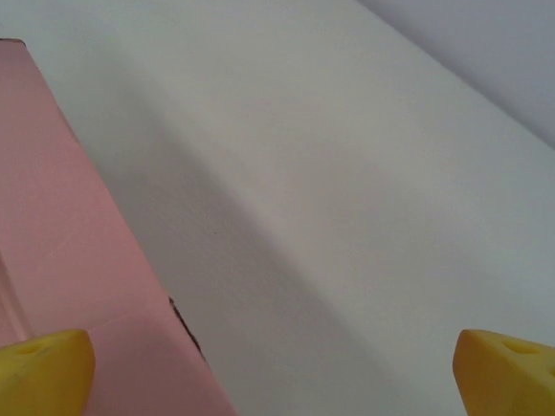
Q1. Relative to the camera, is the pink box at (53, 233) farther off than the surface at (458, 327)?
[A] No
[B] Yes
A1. A

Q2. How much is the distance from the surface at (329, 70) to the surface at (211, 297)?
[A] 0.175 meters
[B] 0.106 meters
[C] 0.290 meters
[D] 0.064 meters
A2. C

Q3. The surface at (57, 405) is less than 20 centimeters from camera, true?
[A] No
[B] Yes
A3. B

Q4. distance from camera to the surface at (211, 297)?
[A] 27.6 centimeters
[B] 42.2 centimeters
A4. A

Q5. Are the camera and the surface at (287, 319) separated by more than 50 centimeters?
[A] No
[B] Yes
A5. A

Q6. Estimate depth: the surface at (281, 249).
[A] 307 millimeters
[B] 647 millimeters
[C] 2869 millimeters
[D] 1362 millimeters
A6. A

